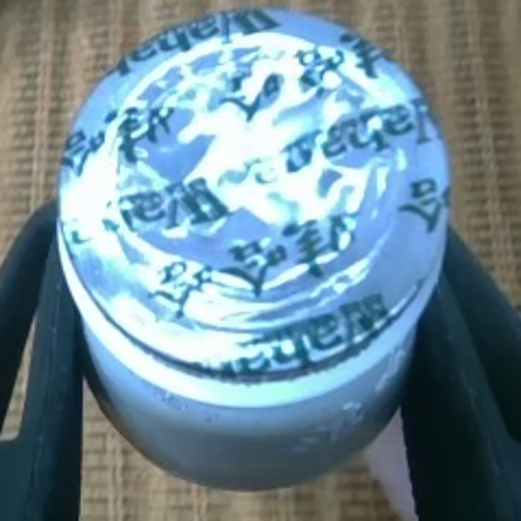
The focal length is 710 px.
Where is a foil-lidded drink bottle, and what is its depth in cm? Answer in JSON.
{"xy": [256, 190], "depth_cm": 8.2}
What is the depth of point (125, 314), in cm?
7.9
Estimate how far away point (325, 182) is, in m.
0.082
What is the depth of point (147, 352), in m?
0.081
